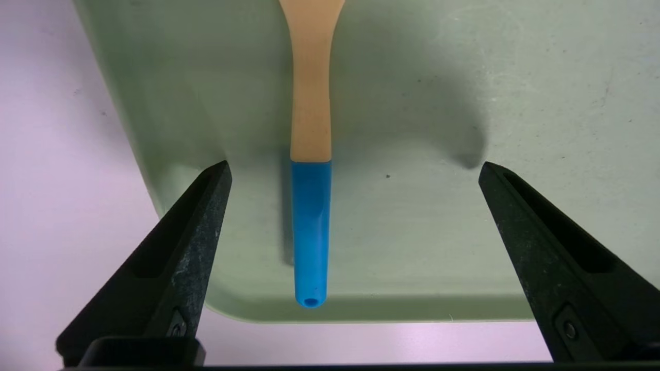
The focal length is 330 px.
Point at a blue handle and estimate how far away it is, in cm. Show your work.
Position in the image: (311, 205)
Edge pixels: (293, 234), (329, 234)
Size in the image = 329 - 293 = 36 px
Real size ≈ 1.4 cm
Depth = focal length × real size / size in the image = 330 × 1.4 / 36 = 12.8 cm
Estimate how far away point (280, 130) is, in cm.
11.9
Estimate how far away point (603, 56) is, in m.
0.105
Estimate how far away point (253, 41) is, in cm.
10.1
